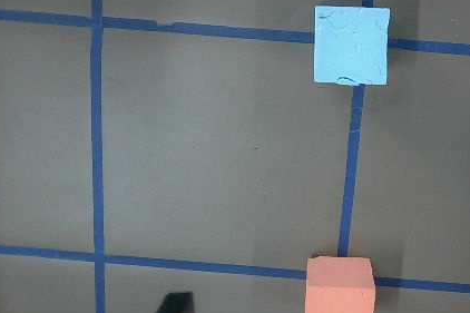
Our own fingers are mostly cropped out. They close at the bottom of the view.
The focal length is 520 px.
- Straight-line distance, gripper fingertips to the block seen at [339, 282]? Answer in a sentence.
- From the fingertips, the distance to the block seen at [339, 282] comes to 0.328m.
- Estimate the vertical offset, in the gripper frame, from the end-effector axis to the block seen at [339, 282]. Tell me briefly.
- It's 0.130m down in the gripper's frame.
